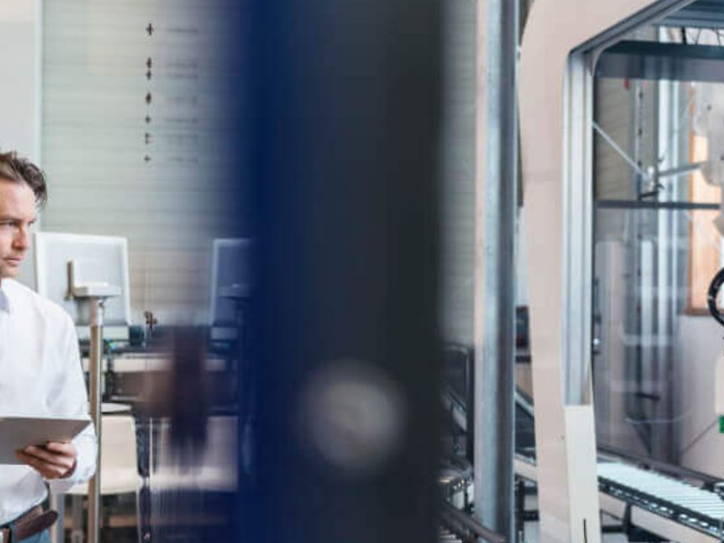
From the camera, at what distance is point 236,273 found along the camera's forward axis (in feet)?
1.31

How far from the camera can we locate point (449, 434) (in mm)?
350

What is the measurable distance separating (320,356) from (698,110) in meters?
6.40

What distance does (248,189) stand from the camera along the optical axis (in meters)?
0.39

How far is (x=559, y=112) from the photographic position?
3.14 m

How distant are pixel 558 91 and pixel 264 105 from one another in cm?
287

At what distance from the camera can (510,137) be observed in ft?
8.83

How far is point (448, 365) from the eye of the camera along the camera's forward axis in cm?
36

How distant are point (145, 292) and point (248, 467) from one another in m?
0.63

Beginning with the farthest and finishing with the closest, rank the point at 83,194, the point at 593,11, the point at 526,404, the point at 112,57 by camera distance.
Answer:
the point at 83,194, the point at 526,404, the point at 593,11, the point at 112,57

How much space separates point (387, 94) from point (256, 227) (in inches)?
2.6

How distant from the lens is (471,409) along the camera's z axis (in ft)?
1.72

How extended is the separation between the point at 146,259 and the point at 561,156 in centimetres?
244

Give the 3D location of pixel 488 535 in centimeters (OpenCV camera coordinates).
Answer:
(30, 63, 251)

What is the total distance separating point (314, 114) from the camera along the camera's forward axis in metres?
0.37

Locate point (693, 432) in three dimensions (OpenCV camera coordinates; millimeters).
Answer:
(2314, 1124, 7385)

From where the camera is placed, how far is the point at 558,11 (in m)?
3.16

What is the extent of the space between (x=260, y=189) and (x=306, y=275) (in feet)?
0.13

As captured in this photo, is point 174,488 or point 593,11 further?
point 593,11

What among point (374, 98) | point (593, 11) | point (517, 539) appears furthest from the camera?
point (517, 539)

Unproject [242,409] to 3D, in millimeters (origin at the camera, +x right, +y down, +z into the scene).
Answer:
(-46, 53, 404)

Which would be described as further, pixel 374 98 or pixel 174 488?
pixel 174 488

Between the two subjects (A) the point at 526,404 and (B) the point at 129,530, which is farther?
(A) the point at 526,404
